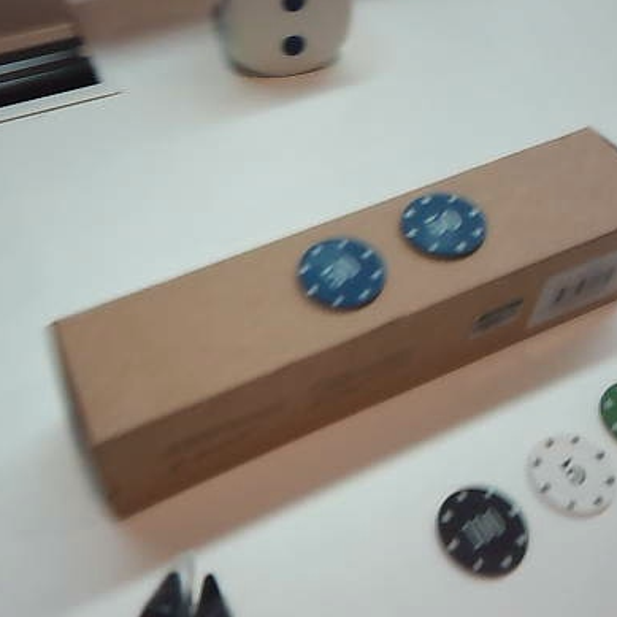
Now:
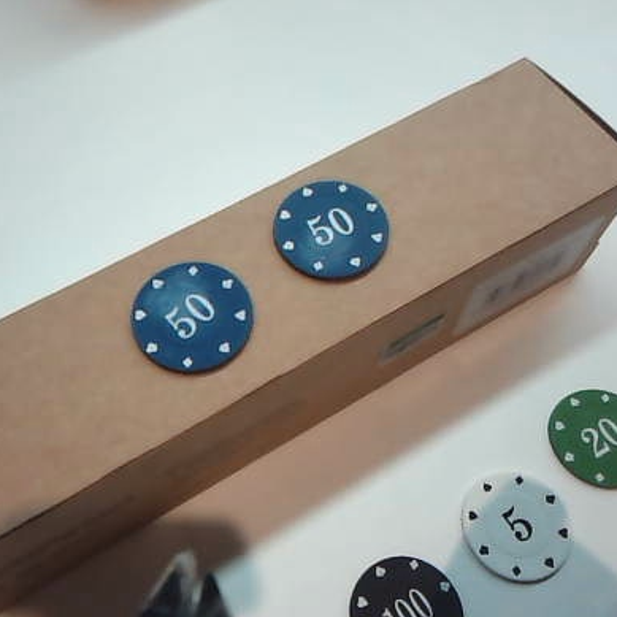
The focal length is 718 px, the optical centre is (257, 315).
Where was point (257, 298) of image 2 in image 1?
[388, 265]
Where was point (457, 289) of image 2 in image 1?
[534, 278]
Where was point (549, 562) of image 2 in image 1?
[598, 501]
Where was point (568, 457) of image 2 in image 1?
[615, 427]
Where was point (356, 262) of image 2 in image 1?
[461, 247]
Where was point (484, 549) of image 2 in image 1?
[546, 488]
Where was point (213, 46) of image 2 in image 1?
[340, 119]
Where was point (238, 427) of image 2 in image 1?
[365, 360]
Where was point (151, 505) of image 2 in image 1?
[291, 420]
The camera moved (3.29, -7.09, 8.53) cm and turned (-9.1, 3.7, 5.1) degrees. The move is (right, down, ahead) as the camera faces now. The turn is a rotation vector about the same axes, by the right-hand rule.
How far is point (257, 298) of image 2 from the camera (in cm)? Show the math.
In image 1: (388, 265)
Lens distortion: small
With the camera's turn undone = (388, 265) rotated by (9.1, -3.7, -5.1) degrees = (333, 140)
Shift in y = 140 - 298 = -158 px
Pixels from centre = 140 - 315 = -175 px
Depth = (focal length * move down - pixels from centre * move ahead) / shift = (718 * (-7.09) - (-175) * 8.53) / (-158) = (-5090.62 - (-1492.75)) / (-158) = -3597.87 / (-158) = 22.8 cm
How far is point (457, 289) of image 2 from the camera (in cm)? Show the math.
In image 1: (534, 278)
Lens distortion: small
With the camera's turn undone = (534, 278) rotated by (9.1, -3.7, -5.1) degrees = (478, 141)
Shift in y = 141 - 289 = -148 px
Pixels from centre = 141 - 315 = -174 px
Depth = (focal length * move down - pixels from centre * move ahead) / shift = (718 * (-7.09) - (-174) * 8.53) / (-148) = (-5090.62 - (-1484.22)) / (-148) = -3606.4 / (-148) = 24.4 cm
